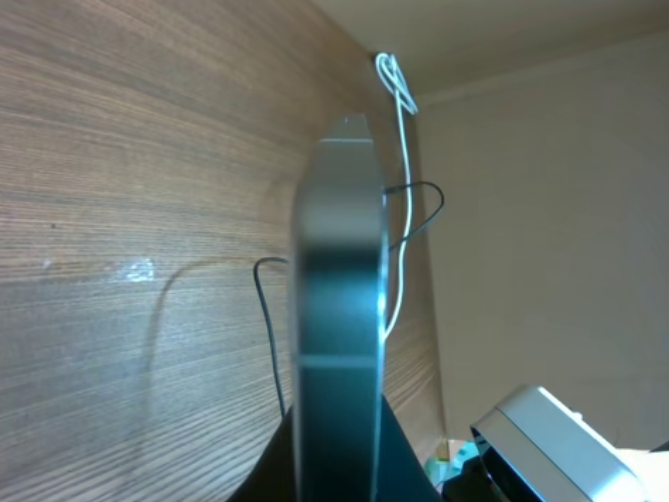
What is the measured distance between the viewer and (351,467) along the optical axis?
6.2cm

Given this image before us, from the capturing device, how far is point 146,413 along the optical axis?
35.9 centimetres

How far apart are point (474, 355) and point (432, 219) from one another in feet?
1.010

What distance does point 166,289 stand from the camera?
39.0cm

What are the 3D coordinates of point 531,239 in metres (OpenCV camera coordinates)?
(0.401, -0.023, 0.925)

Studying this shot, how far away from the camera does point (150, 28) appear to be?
0.406 metres

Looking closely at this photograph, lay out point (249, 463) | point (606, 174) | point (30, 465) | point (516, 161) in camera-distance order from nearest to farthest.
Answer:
point (30, 465) < point (249, 463) < point (606, 174) < point (516, 161)

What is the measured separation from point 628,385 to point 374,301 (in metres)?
0.988

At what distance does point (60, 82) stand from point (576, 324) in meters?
0.909

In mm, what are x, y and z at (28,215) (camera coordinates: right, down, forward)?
(-199, -23, 301)

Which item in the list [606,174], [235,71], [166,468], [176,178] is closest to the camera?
[166,468]

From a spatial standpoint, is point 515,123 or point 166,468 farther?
point 515,123

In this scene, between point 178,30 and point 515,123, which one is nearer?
point 178,30

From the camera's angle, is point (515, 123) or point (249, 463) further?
point (515, 123)

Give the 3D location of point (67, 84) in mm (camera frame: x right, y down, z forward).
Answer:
(-193, -121, 333)

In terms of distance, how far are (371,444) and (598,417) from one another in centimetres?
99.0

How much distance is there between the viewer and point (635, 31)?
83.3 cm

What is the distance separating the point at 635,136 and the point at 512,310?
1.320ft

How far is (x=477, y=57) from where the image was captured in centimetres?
88.8

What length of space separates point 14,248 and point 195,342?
0.546 feet

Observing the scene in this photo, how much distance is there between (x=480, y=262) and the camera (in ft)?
3.185

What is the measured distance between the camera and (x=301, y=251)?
2.23 inches

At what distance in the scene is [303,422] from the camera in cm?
6.1
